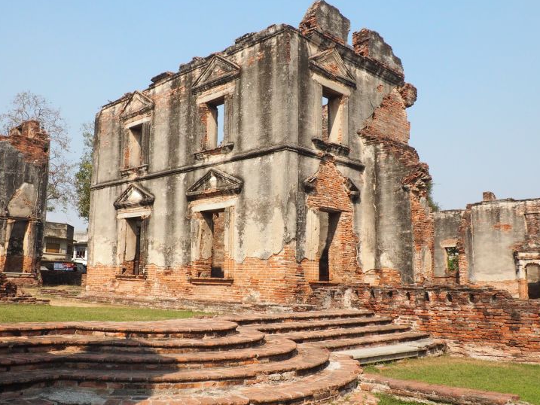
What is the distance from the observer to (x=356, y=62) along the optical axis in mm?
14864

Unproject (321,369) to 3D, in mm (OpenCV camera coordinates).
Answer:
(666, 2178, 6895)

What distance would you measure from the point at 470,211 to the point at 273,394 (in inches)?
879

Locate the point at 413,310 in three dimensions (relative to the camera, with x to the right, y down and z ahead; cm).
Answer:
(288, 218, 1073)

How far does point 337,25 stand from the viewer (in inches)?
574

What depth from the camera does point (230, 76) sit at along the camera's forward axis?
14091 millimetres

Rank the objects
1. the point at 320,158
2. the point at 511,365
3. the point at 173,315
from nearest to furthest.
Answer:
the point at 511,365
the point at 173,315
the point at 320,158

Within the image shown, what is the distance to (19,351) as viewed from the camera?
5.67m

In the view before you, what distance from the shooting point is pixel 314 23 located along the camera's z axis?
45.2ft

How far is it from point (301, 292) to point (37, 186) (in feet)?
44.1

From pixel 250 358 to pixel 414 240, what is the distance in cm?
830

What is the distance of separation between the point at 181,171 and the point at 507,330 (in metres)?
9.32

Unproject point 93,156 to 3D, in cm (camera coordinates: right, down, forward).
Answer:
(-645, -170, 1907)

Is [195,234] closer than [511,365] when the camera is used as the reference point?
No

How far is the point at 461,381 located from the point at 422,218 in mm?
6999

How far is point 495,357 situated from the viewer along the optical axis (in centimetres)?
944

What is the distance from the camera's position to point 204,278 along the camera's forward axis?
13.7 metres

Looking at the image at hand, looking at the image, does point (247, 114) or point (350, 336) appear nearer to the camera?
point (350, 336)

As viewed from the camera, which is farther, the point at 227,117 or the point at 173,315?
the point at 227,117

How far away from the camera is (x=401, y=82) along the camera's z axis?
16566 mm

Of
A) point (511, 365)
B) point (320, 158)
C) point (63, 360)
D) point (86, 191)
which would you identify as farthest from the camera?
point (86, 191)

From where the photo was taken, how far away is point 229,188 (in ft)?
44.3

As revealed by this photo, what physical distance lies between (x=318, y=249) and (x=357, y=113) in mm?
4305
